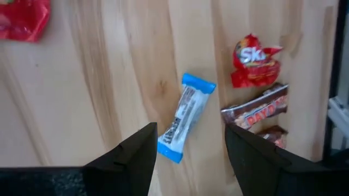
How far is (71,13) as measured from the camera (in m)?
0.140

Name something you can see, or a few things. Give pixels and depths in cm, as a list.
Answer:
- dark brown bar (255, 111): 20.1 cm
- red packet (255, 61): 17.5 cm

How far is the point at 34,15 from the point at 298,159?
0.181 meters

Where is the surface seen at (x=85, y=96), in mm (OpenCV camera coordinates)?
(-81, -3, 158)

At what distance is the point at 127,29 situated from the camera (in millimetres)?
156

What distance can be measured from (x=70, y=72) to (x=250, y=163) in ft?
0.495

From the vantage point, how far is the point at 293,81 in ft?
0.773

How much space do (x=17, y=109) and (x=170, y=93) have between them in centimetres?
13.1

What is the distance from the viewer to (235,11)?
7.29 inches

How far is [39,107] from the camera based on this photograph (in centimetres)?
14.7

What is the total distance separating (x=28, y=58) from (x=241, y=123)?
0.211m

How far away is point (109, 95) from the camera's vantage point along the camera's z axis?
164 millimetres

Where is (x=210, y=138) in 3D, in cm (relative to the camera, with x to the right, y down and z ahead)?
(4.1, 4.6, 21.2)

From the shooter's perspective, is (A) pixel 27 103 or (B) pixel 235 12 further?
(B) pixel 235 12

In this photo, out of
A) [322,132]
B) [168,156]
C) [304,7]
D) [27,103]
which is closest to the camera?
[27,103]

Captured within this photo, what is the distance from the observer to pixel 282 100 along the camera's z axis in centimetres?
20.8

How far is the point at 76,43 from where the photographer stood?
5.74 inches

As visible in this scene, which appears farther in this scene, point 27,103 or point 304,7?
point 304,7
